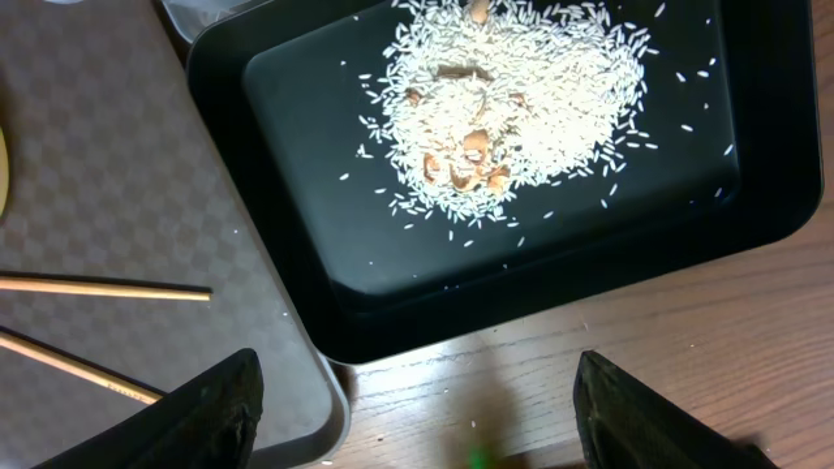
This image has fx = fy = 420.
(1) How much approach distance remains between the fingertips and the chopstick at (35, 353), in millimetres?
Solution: Around 155mm
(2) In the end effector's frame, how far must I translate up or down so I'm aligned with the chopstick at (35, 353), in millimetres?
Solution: 125mm down
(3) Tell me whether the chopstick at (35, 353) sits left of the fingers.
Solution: Yes
